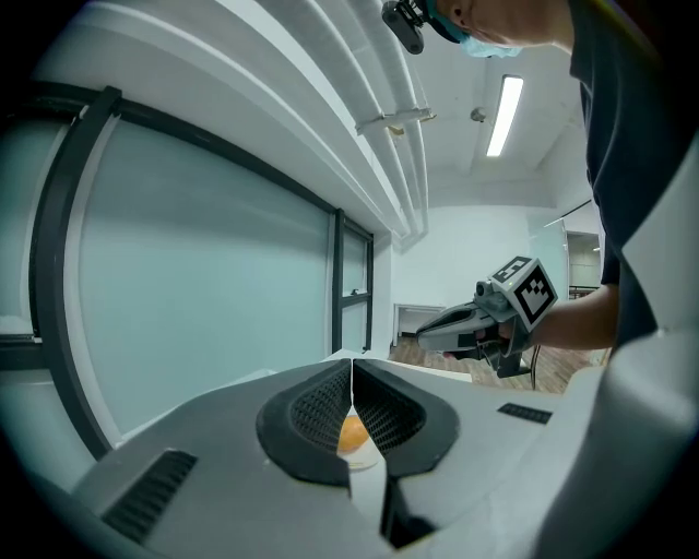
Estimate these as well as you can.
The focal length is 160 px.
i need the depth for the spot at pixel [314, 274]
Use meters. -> Its depth is about 1.342 meters.
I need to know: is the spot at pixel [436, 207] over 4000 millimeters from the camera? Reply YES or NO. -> NO
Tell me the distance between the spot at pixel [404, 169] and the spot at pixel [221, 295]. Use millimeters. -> 3489 millimeters
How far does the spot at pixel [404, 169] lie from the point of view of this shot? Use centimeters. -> Roughly 280.6 centimeters.
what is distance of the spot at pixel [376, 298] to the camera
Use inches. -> It's about 90.7 inches away.
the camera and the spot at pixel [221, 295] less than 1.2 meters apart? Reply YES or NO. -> YES
